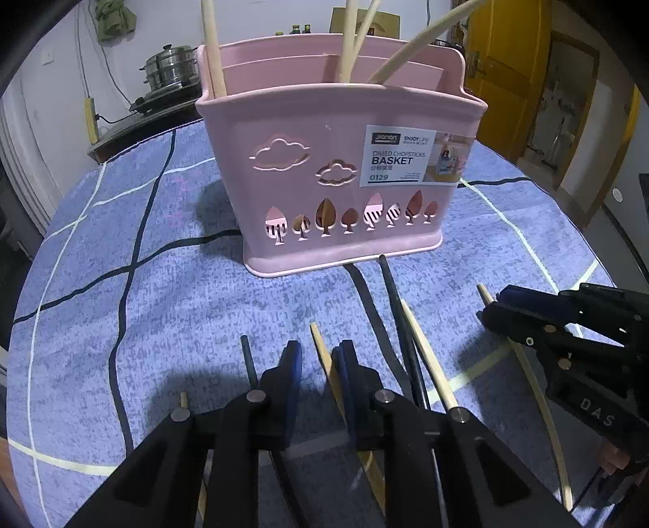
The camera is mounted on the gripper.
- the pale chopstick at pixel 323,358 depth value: 12.4 cm.
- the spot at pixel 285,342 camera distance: 12.9 cm.
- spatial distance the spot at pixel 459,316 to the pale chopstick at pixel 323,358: 8.6 cm.
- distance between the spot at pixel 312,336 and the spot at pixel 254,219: 6.9 cm.
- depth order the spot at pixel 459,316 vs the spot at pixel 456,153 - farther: The spot at pixel 459,316.
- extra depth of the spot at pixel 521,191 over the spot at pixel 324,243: 7.4 cm.
